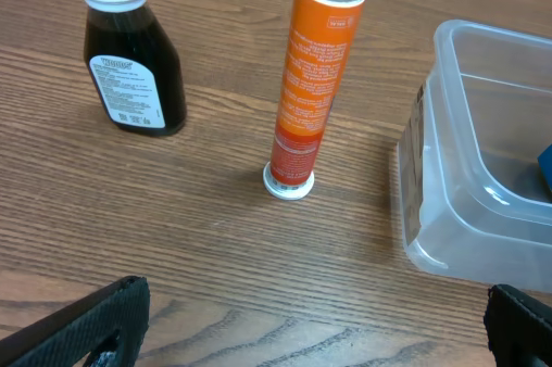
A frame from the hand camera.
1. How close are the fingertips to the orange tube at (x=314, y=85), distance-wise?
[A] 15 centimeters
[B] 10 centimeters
[B] 10 centimeters
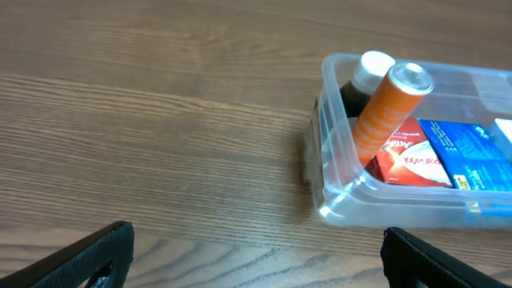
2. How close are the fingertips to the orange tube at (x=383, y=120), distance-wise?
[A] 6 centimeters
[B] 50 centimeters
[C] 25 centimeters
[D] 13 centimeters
[D] 13 centimeters
